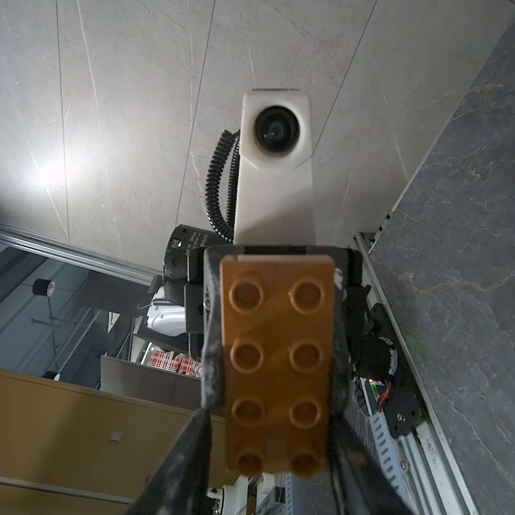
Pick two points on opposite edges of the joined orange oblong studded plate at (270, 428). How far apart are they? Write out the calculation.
Physical size ≈ 2.9 cm
Edges: (224, 365), (330, 365)
Apparent size = 330 − 224 = 106 px
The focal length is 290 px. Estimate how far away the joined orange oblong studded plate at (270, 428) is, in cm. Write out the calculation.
Depth = focal length × physical size / apparent size = 290 × 2.9 / 106 = 7.9 cm
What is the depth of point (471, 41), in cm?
50.2
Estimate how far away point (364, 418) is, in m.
0.489
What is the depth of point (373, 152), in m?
0.608
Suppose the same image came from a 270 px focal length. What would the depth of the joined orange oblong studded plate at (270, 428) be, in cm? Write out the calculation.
Depth = focal length × physical size / apparent size = 270 × 2.9 / 106 = 7.4 cm
